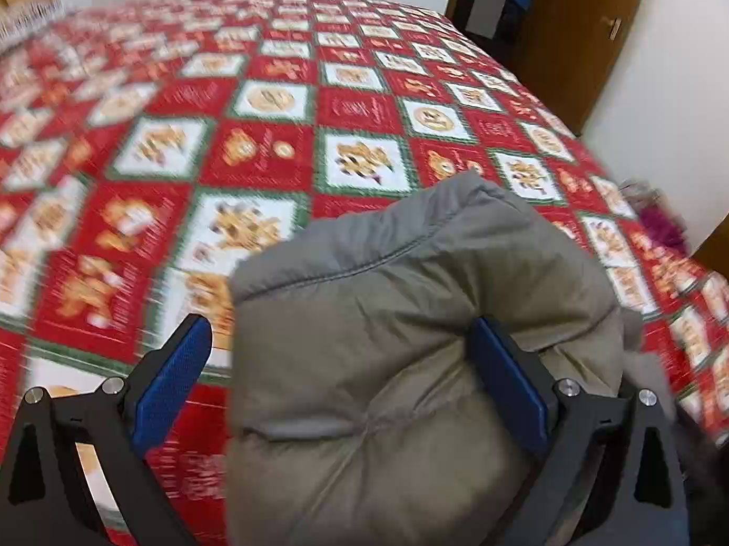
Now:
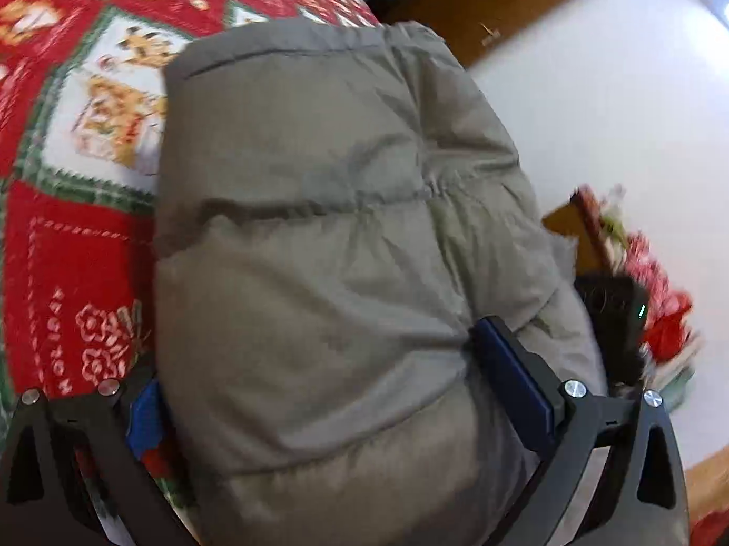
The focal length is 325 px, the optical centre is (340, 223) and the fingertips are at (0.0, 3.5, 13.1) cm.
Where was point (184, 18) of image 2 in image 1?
[270, 175]
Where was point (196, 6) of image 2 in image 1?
[282, 154]
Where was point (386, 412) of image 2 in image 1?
out of view
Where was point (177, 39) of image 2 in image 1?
[265, 204]
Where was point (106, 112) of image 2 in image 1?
[204, 304]
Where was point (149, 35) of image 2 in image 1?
[237, 209]
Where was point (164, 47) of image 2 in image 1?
[252, 218]
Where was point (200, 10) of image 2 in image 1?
[287, 158]
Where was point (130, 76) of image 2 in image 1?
[223, 261]
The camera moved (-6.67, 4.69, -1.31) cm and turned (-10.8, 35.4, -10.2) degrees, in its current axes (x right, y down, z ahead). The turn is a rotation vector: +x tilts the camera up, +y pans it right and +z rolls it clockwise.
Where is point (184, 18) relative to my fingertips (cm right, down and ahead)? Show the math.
Same point in image 1: (270, 175)
Lens distortion: too large to triangulate
Depth by eye: about 18.1 cm
Right of the camera: about -11.3 cm
Down from the camera: about -15.0 cm
From the fingertips = (right, down, depth) - fingertips = (-11.3, -15.0, 18.1) - (0.0, 3.5, 13.1) = (-11.3, -18.5, 5.0) cm
Would closing now pinch that exact spot? no
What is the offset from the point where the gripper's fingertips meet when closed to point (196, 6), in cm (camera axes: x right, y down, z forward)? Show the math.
Same point in image 1: (282, 154)
Lens distortion: too large to triangulate
Depth by eye: about 19.7 cm
Right of the camera: about -11.4 cm
Down from the camera: about -17.4 cm
From the fingertips = (right, down, depth) - fingertips = (-11.4, -17.4, 19.7) - (0.0, 3.5, 13.1) = (-11.4, -20.9, 6.6) cm
Would closing now pinch that exact spot? no
